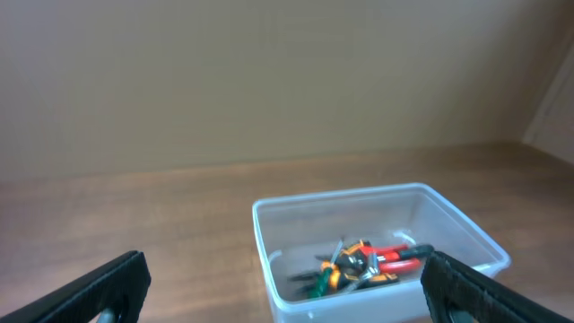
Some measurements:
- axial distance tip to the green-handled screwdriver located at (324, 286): 21.9 centimetres
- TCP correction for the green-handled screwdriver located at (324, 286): 5.1 centimetres to the right; 26.5 centimetres down
